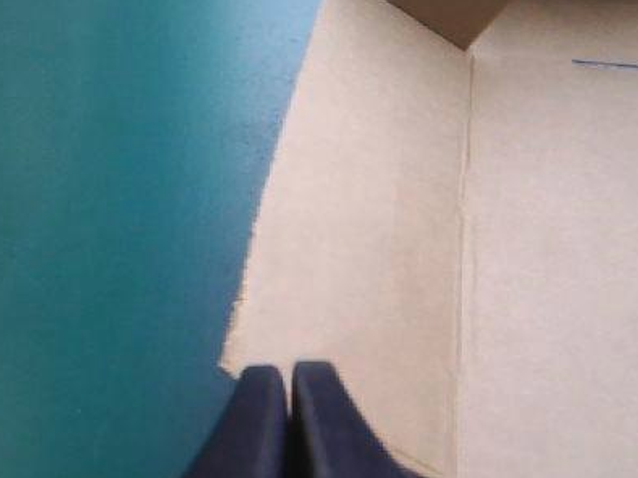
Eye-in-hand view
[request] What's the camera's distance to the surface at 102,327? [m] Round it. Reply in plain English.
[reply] The distance between the lens and the surface at 102,327 is 0.34 m.
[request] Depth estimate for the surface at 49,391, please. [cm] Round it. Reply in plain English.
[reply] The distance from the camera to the surface at 49,391 is 32 cm.
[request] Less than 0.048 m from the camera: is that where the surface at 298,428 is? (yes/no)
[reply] no
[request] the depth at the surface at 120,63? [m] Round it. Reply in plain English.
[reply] The estimated depth of the surface at 120,63 from the camera is 0.51 m.
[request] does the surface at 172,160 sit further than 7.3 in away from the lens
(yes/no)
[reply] yes
